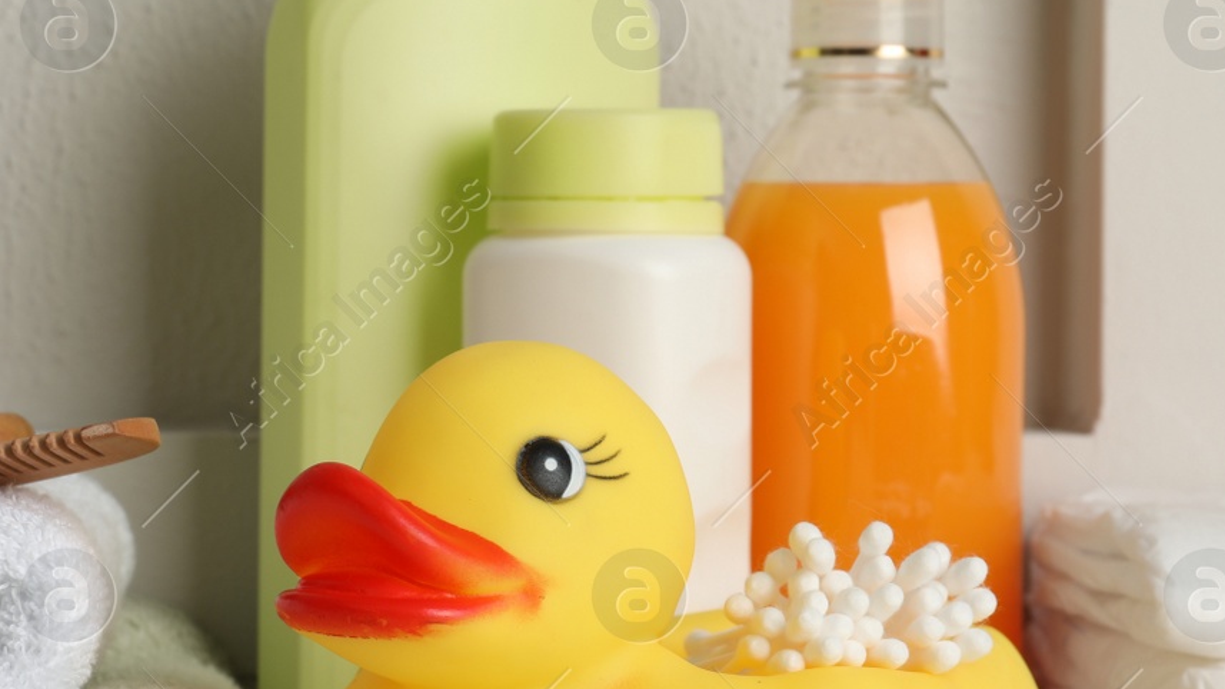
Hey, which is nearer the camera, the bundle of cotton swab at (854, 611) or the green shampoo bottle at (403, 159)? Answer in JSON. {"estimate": "bundle of cotton swab"}
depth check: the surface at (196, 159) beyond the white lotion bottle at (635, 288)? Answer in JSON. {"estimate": true}
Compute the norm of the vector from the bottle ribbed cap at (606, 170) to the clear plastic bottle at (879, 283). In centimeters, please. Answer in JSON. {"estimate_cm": 6.9}
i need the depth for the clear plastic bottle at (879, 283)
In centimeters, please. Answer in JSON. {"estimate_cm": 61.3}
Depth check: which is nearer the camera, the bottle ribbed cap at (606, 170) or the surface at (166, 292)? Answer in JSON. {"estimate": "bottle ribbed cap at (606, 170)"}
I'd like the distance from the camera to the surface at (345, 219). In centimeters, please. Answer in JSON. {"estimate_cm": 61.8}
